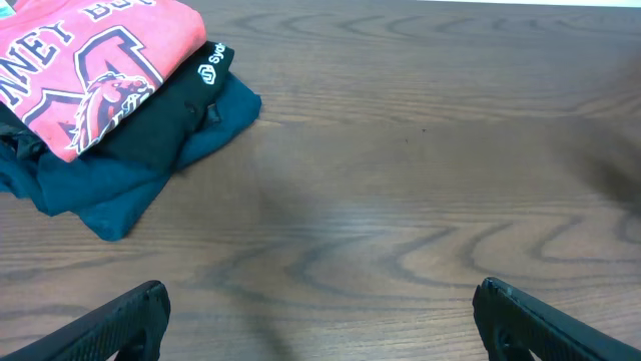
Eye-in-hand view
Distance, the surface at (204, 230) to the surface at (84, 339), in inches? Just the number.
13.3
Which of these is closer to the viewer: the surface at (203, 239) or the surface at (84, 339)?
surface at (84, 339)
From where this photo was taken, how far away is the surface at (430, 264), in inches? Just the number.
15.4
